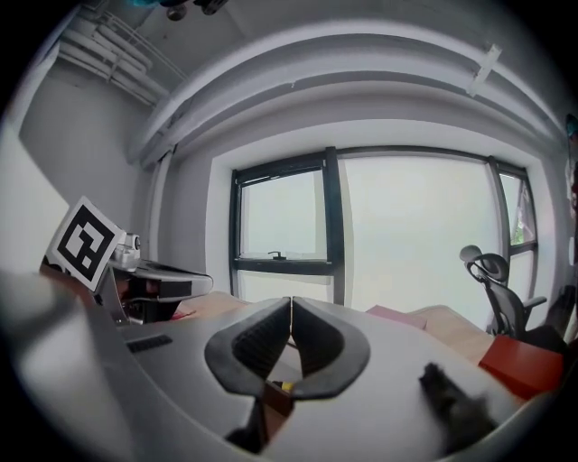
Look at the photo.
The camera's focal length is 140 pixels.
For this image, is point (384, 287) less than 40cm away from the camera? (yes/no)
No.
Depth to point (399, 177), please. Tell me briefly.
The camera's distance to point (399, 177) comes out to 84.5cm.
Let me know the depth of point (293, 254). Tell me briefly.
Looking through the camera, point (293, 254) is about 107.6cm away.
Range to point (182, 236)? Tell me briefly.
The camera sees point (182, 236) at a depth of 106.2cm.
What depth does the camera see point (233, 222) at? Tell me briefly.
Measured from the camera, point (233, 222) is 120.1cm away.
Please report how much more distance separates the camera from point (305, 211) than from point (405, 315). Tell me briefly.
Relative to point (405, 315), point (305, 211) is further back by 65.8cm.
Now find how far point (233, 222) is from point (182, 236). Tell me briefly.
Straight-line distance, point (182, 236) to point (233, 222): 50.1cm.
